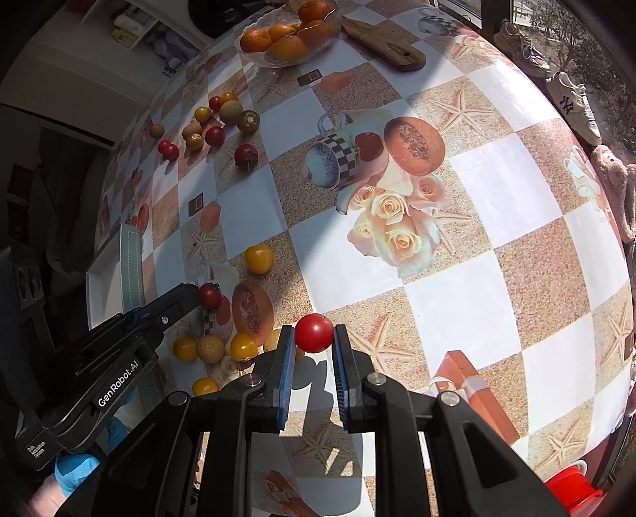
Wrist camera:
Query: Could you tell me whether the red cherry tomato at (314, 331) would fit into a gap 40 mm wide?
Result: Yes.
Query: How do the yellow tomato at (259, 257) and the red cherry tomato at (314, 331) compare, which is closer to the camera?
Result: red cherry tomato
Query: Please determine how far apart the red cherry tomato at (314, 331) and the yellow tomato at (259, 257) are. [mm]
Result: 80
